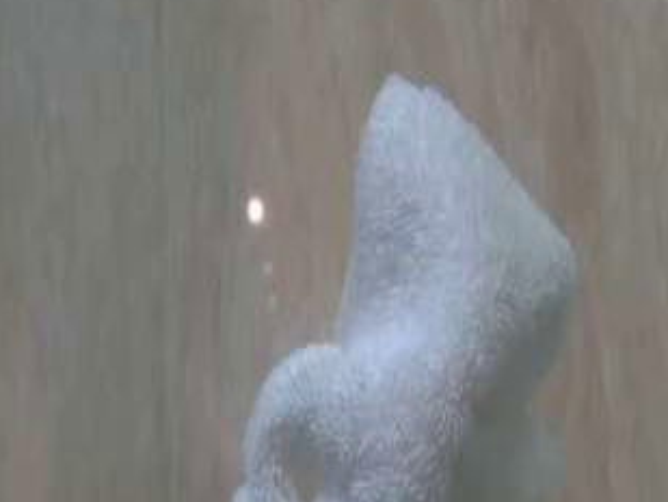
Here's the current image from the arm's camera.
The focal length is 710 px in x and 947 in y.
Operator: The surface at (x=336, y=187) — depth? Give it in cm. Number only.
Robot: 31.7
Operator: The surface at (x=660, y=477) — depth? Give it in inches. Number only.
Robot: 11.4
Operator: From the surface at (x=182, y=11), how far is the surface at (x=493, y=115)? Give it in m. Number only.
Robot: 0.148
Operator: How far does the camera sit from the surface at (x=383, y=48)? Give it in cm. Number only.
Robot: 33.1
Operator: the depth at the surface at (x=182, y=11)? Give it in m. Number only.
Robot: 0.334
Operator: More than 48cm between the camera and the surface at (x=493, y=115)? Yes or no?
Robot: No.
